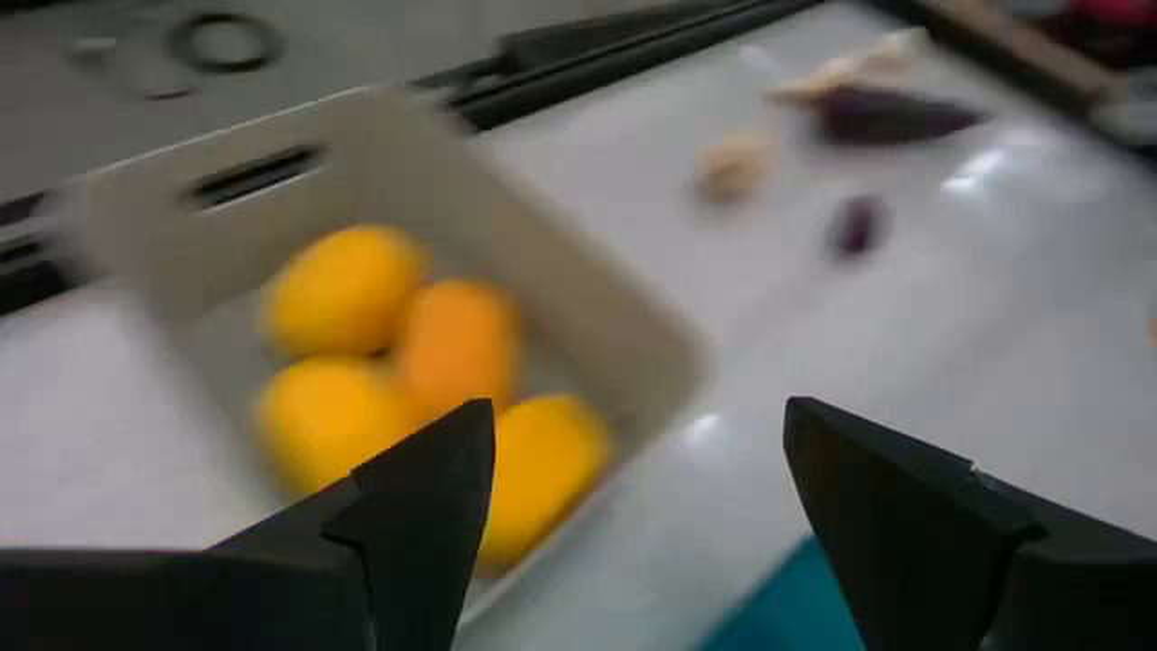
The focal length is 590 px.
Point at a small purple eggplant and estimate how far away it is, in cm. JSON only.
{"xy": [870, 116], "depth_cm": 43.9}
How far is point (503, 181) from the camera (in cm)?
24.2
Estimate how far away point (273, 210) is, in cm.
26.0
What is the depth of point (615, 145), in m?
0.408
